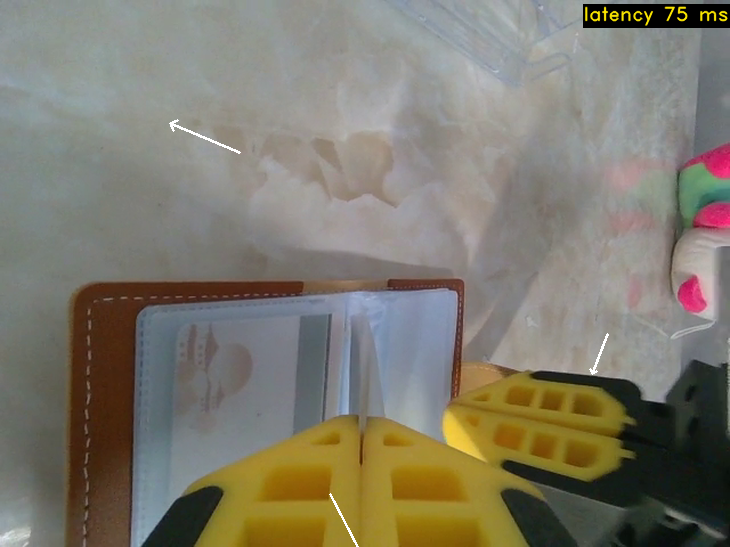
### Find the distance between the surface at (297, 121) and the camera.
0.148 m

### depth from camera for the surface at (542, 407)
0.170 m

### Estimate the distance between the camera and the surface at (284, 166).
0.145 m

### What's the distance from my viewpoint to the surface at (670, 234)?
0.502 m

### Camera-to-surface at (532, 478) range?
0.139 m

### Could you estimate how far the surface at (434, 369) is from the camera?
0.190 m

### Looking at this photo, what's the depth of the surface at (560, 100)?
0.288 m

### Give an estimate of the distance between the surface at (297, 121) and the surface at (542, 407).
0.138 m

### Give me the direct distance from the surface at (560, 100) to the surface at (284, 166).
0.225 m

